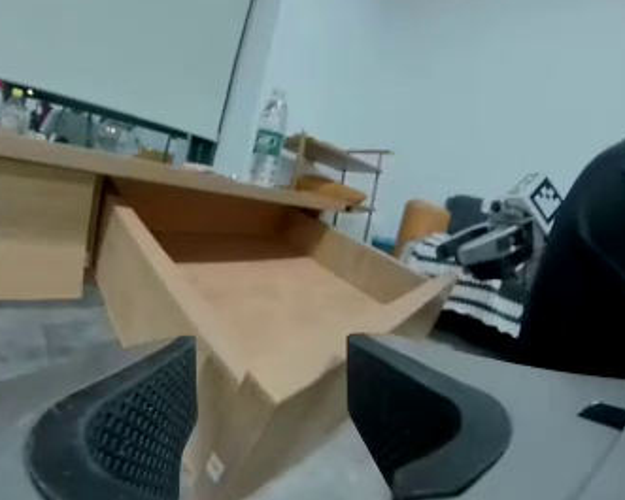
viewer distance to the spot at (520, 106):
1371 mm
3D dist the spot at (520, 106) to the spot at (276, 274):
1801 mm
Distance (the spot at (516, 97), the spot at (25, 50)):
2351 mm
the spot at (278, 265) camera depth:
422 mm
